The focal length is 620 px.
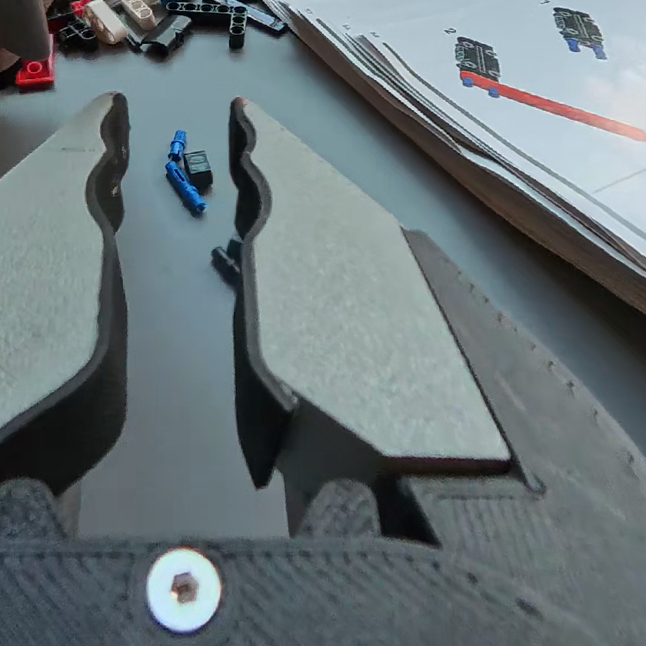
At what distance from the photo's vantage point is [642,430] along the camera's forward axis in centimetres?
20.8

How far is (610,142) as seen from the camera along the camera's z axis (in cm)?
23.3

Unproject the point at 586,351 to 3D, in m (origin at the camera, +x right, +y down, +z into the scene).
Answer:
(0.074, 0.003, 0.216)

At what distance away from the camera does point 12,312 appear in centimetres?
7.5

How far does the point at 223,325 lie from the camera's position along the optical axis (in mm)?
199

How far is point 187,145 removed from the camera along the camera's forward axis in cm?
23.3

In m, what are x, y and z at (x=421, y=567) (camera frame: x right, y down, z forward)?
(0.007, 0.019, 0.061)

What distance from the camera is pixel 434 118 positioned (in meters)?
0.236

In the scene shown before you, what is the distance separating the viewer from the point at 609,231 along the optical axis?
0.205m

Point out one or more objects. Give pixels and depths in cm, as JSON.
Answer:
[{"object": "booklet", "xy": [601, 106], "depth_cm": 24.7}]

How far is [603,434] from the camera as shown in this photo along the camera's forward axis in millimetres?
80
